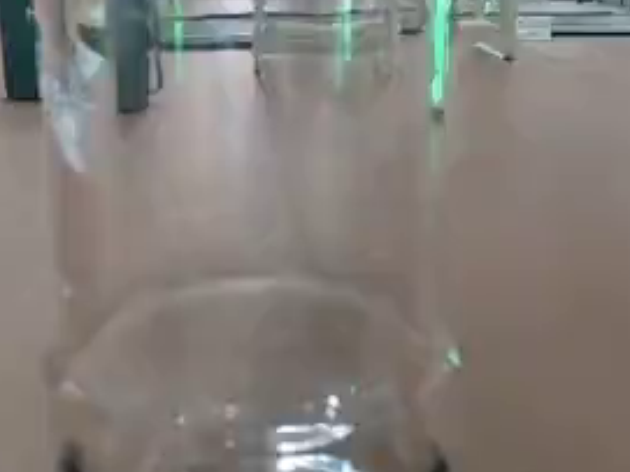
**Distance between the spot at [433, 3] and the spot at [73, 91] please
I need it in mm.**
Roughly 47 mm.

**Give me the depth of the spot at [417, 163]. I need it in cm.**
Its depth is about 12.0 cm.

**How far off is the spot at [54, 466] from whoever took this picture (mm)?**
Estimated at 229 mm.

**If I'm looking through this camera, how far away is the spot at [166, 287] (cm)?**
11.8 cm from the camera.

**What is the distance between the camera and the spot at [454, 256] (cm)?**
That's 38.8 cm.

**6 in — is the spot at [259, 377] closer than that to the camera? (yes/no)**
yes

